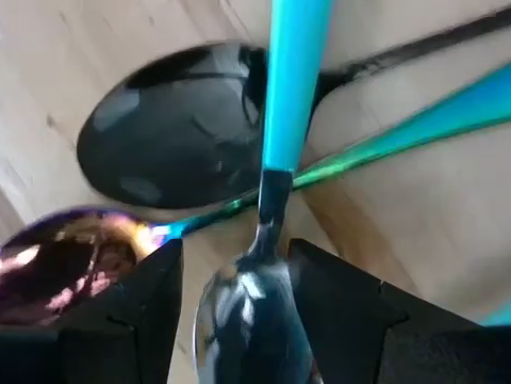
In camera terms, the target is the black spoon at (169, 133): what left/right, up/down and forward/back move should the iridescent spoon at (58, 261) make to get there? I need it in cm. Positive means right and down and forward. [+3.8, -4.1, -0.5]
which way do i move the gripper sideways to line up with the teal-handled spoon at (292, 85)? right
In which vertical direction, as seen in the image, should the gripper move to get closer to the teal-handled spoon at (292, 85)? up
